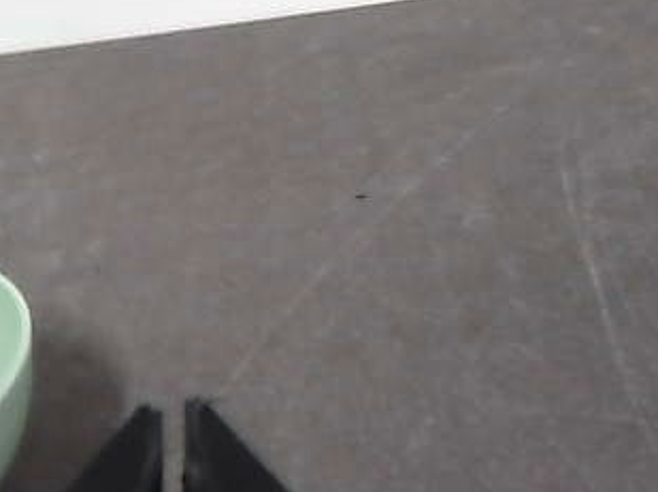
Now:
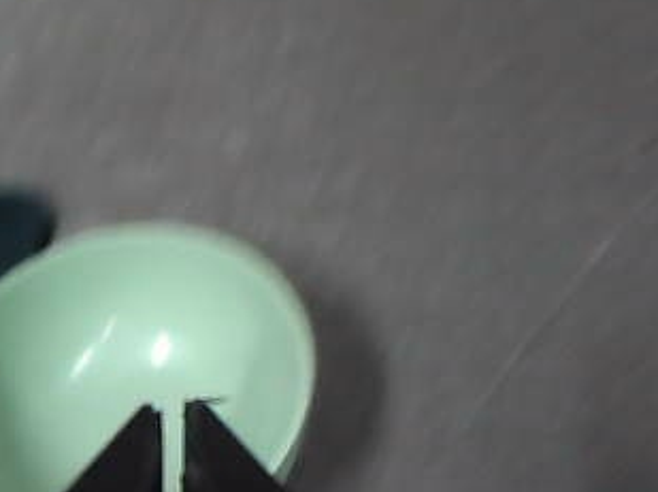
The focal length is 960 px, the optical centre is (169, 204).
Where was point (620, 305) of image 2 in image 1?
[340, 311]
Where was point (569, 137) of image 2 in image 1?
[291, 199]
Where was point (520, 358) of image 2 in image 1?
[252, 362]
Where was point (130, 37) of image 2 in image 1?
out of view
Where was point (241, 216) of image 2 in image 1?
out of view
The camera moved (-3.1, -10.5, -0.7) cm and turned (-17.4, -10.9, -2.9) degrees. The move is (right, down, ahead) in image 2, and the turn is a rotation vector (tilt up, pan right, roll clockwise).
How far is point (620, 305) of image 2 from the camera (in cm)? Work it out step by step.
Match in image 1: (340, 311)
Lens distortion: small
Corrected for the turn = (340, 311) rotated by (17.4, 10.9, 2.9) degrees = (544, 28)
Parallax in y = 28 - 305 = -277 px
Pixels from centre = 28 - 204 = -176 px
Depth = (focal length * move down - pixels from centre * move ahead) / parallax = (960 * (-10.5) - (-176) * (-0.7)) / (-277) = (-10080 - 123.2) / (-277) = -10203.2 / (-277) = 36.8 cm
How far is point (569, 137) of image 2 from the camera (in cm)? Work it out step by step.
Match in image 1: (291, 199)
Lens distortion: small
Corrected for the turn = (291, 199) rotated by (17.4, 10.9, 2.9) degrees = (504, -98)
Parallax in y = -98 - 137 = -235 px
Pixels from centre = -98 - 204 = -302 px
Depth = (focal length * move down - pixels from centre * move ahead) / parallax = (960 * (-10.5) - (-302) * (-0.7)) / (-235) = (-10080 - 211.4) / (-235) = -10291.4 / (-235) = 43.8 cm
